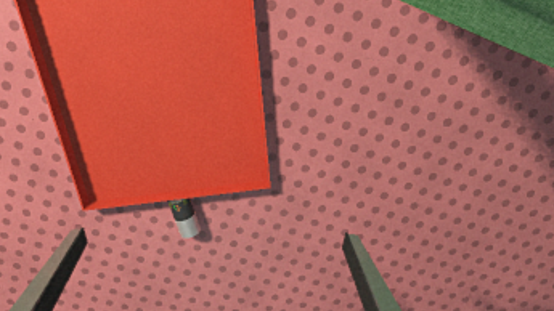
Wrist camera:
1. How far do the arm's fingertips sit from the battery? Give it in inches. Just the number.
11.2
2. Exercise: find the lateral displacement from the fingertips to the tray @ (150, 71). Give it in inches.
left: 3.3
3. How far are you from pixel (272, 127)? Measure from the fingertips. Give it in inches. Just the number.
11.0
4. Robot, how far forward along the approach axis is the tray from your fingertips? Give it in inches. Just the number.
10.4
